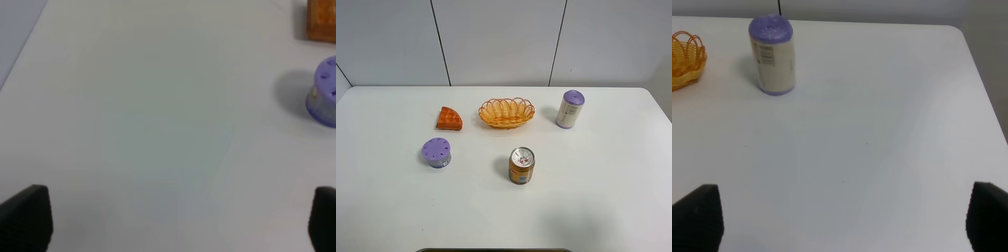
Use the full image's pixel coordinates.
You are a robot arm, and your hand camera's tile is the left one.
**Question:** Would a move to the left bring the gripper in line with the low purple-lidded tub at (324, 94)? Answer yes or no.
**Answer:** no

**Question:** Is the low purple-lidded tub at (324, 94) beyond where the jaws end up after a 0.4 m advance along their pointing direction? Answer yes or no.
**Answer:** no

